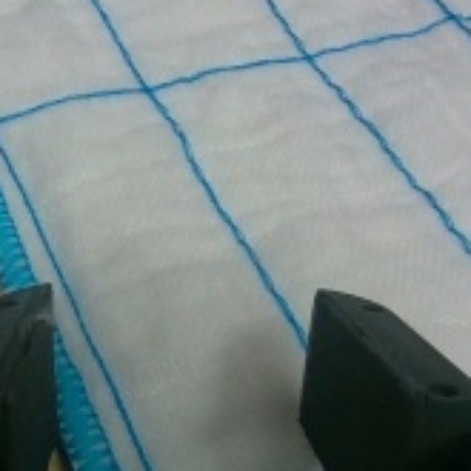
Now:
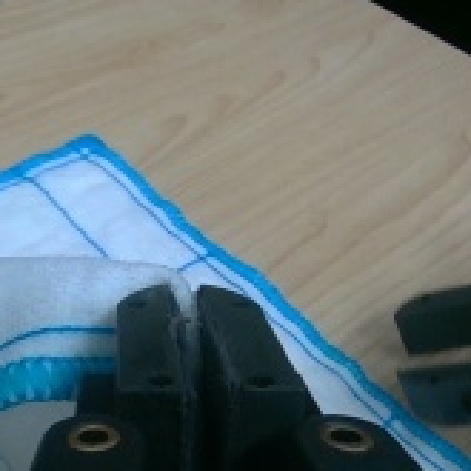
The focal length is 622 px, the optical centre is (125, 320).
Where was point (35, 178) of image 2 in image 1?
out of view
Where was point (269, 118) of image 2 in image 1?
out of view
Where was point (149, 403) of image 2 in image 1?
on the gripper
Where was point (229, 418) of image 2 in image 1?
on the gripper
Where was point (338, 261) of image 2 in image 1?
out of view
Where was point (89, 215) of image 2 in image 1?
out of view
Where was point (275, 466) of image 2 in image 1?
on the gripper
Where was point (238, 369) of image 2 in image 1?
on the gripper
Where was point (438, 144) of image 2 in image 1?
out of view
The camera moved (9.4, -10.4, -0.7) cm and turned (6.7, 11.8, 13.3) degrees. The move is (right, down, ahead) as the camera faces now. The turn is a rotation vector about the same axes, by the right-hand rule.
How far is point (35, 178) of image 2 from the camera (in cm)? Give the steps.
In image 1: out of view, so can't triangulate
Estimated depth ≈ 27.2 cm
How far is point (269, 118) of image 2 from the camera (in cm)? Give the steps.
In image 1: out of view, so can't triangulate
Estimated depth ≈ 33.0 cm
